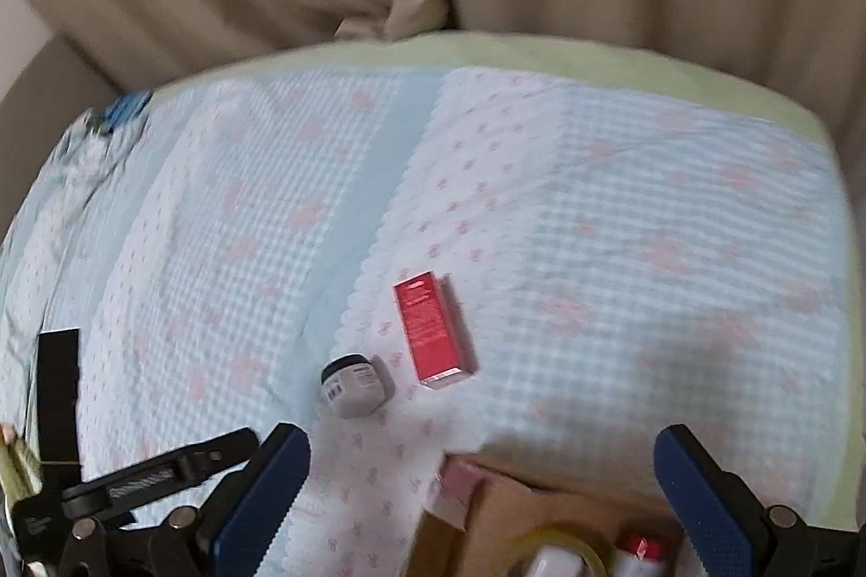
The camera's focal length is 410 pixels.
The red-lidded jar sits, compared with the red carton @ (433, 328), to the right in the photo.
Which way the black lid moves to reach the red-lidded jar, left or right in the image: right.
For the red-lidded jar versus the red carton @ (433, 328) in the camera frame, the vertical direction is down.
